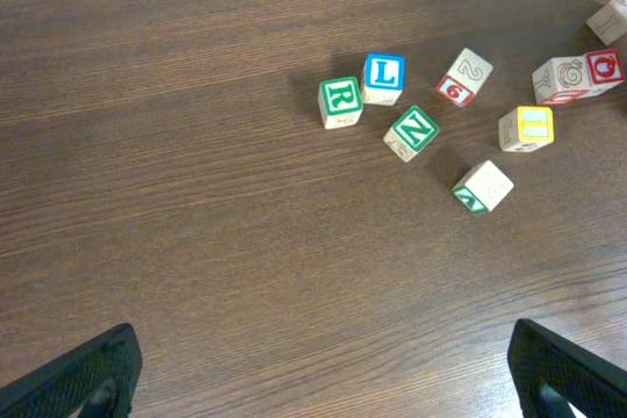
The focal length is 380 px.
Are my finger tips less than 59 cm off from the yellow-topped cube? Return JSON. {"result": true}
